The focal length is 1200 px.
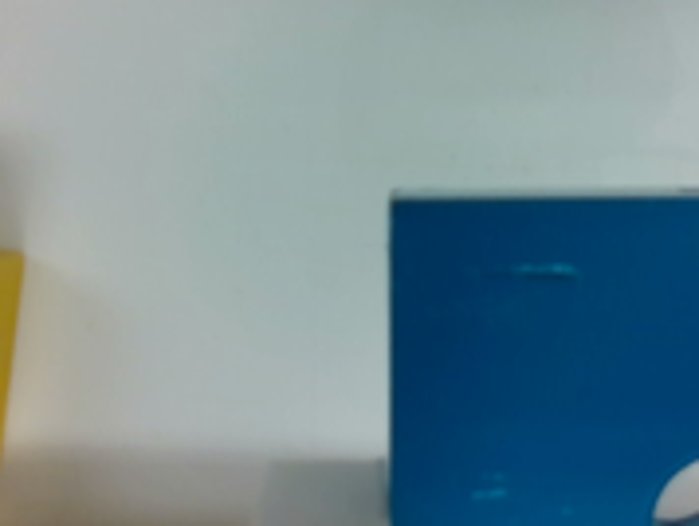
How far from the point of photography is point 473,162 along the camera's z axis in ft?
0.89

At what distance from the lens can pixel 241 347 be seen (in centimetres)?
27.6

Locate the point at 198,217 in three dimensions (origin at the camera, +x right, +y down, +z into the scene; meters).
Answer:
(-0.034, -0.010, 0.273)

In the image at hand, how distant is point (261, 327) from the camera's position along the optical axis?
0.28m

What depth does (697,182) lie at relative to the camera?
0.883ft

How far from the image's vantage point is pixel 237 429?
27.8cm

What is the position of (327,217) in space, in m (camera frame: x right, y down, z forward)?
(-0.005, -0.010, 0.272)

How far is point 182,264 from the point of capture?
27.4 cm

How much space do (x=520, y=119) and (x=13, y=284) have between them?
0.12 meters

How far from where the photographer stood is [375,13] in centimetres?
26.7

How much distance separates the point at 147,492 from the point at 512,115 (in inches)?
4.67

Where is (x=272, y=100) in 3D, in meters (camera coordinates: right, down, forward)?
(-0.017, -0.037, 0.270)

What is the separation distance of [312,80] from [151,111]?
0.120ft

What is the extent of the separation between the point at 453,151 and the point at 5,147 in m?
0.10

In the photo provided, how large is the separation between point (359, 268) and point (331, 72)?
0.147 feet

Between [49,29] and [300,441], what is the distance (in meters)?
0.11

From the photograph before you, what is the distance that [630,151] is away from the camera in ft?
0.88

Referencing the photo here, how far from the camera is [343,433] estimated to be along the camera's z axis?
10.93 inches
